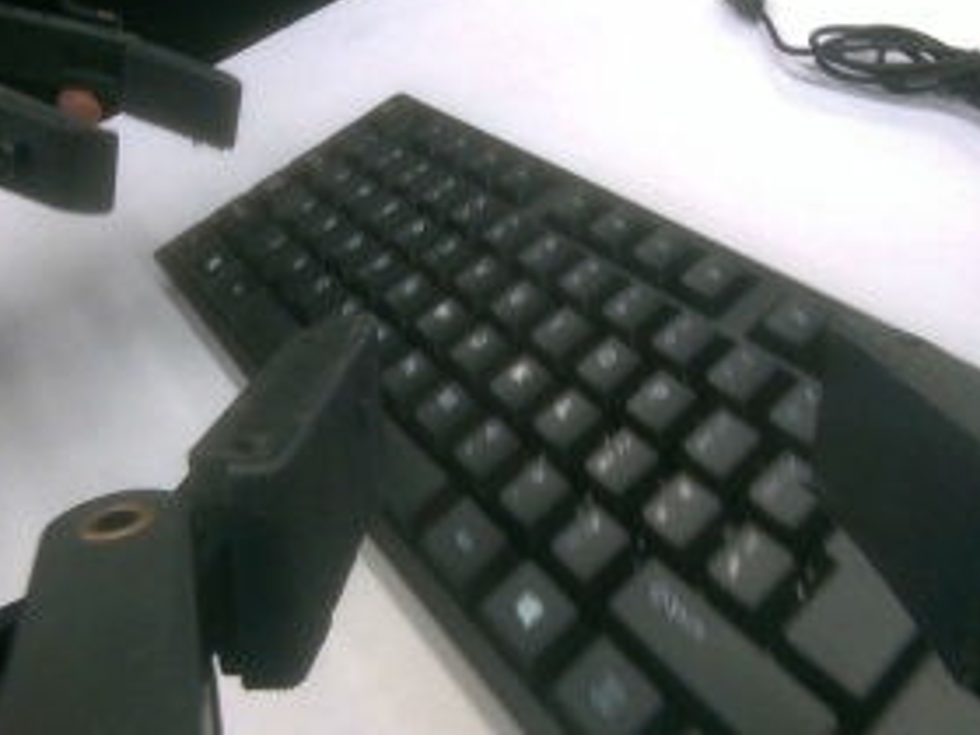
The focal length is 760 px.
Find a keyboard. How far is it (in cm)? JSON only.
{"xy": [628, 561], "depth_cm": 16.3}
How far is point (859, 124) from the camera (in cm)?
28.3
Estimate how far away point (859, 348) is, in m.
0.089
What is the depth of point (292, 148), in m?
0.370
